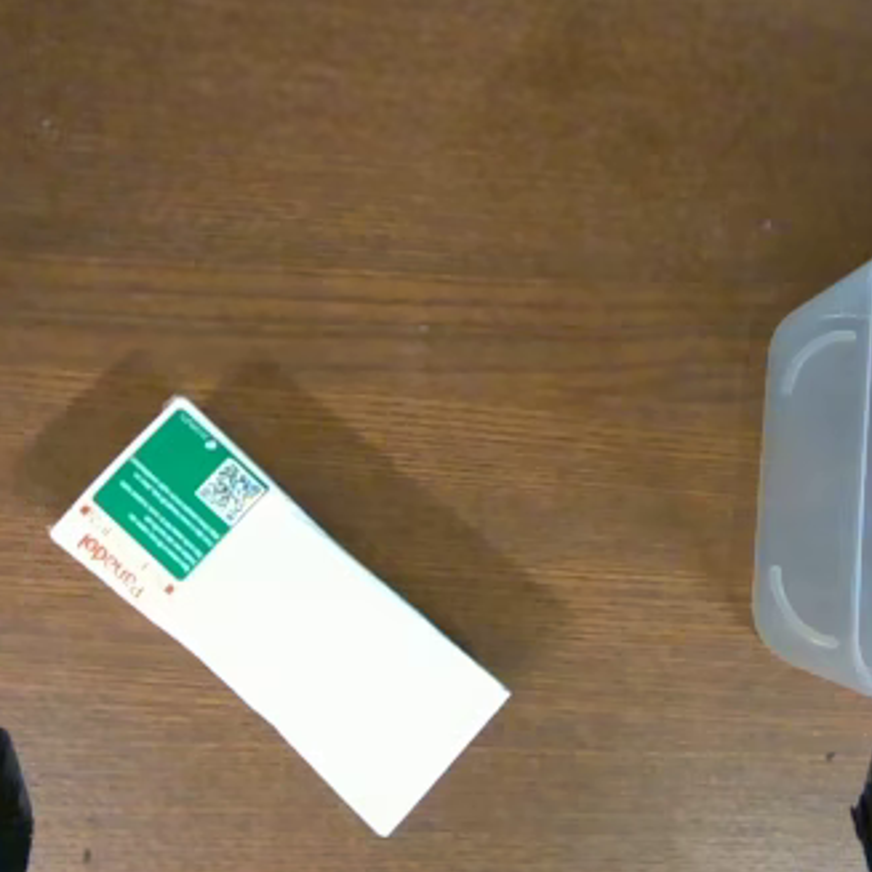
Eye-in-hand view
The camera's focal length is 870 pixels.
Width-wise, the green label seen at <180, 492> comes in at 0.033 metres.
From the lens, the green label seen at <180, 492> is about 0.229 metres away.
